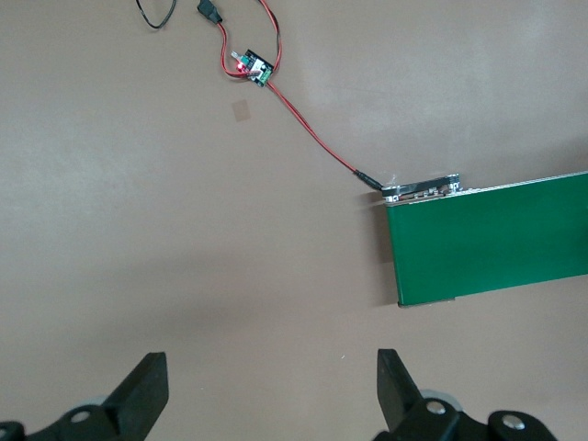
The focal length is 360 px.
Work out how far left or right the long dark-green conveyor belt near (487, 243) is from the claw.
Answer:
Something like 28.3 centimetres right.
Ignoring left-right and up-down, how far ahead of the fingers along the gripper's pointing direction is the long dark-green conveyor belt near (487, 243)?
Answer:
34.6 centimetres.
